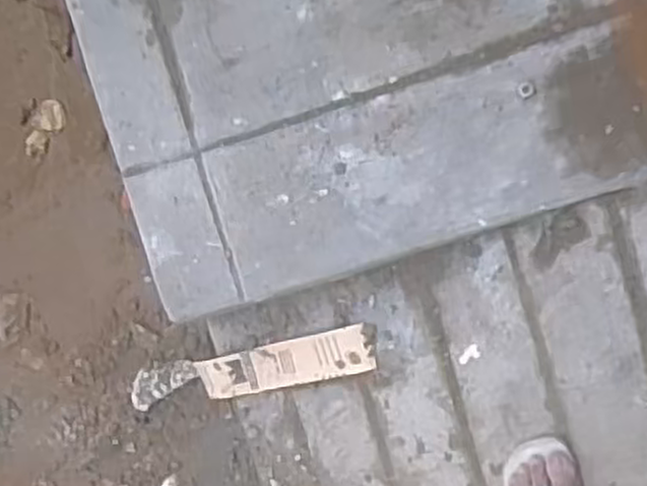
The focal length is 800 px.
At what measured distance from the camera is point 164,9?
1042mm

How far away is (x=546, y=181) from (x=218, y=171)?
404 millimetres

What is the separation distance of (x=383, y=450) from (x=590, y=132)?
0.494 meters

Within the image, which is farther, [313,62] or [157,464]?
[157,464]

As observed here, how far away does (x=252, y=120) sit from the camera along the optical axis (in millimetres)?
1018

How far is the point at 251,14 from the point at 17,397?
716 millimetres

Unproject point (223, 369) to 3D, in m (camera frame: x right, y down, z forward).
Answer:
(-0.150, 0.191, 1.187)

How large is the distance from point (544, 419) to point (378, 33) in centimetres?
51.5

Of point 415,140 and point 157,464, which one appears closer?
point 415,140

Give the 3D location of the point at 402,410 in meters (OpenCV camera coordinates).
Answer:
(0.108, 0.228, 1.071)

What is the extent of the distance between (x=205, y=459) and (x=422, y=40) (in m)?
0.698

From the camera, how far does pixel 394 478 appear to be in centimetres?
108.5

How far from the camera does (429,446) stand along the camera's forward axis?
106.1 centimetres

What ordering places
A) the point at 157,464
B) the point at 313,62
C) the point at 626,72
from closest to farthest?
the point at 626,72 → the point at 313,62 → the point at 157,464

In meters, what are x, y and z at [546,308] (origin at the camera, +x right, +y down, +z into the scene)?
(0.274, 0.081, 0.977)

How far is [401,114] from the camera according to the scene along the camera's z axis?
3.207 ft

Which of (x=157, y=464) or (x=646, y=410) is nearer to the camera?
(x=646, y=410)

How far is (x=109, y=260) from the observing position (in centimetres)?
127.2

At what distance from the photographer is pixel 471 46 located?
95.6 centimetres

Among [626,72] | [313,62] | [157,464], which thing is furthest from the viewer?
[157,464]

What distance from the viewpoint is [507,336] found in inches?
39.48

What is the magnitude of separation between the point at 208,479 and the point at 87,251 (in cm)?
41.0

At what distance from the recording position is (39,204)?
50.45 inches
